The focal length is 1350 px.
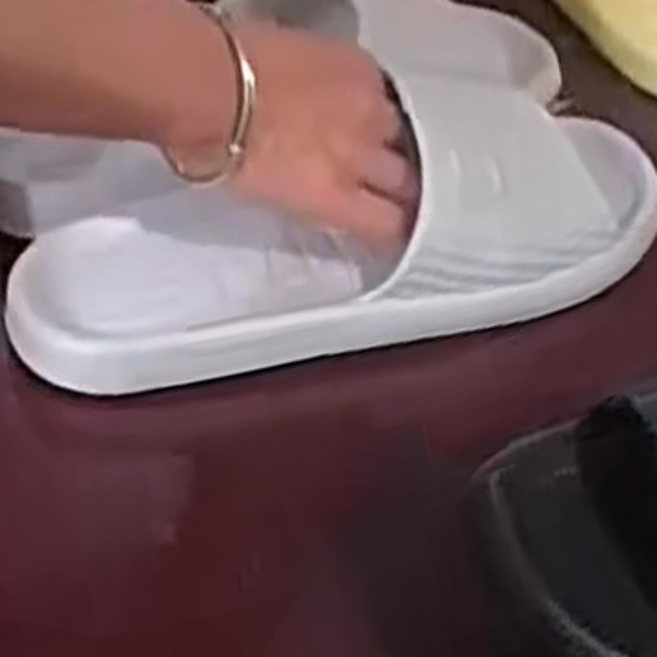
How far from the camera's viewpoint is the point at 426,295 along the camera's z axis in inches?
20.18

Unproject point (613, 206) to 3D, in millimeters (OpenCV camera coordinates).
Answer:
(118, -50, 555)

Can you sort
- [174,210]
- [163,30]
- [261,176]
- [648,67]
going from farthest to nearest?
1. [648,67]
2. [174,210]
3. [261,176]
4. [163,30]

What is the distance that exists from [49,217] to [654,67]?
0.984 ft

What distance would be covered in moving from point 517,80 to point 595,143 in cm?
5.1

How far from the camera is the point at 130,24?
0.383 metres

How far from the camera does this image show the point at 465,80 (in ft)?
1.906

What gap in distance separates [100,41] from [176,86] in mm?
43

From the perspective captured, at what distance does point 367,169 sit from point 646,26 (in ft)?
0.782

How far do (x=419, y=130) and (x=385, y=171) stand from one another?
2.6 centimetres

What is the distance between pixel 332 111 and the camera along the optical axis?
1.653 ft

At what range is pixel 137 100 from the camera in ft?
1.360

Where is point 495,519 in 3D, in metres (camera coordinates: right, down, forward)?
(0.049, 0.057, 0.395)

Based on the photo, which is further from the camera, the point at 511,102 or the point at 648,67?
the point at 648,67

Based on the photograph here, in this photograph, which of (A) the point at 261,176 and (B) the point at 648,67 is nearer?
(A) the point at 261,176

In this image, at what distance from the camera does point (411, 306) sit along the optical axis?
512 millimetres

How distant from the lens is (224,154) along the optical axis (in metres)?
0.481

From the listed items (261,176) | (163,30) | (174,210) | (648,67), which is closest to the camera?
(163,30)

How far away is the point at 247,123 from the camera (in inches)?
19.11

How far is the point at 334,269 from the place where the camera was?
1.752 ft

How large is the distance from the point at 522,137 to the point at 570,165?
0.023m

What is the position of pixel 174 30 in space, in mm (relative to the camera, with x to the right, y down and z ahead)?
(-43, -85, 397)

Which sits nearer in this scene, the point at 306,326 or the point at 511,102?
the point at 306,326
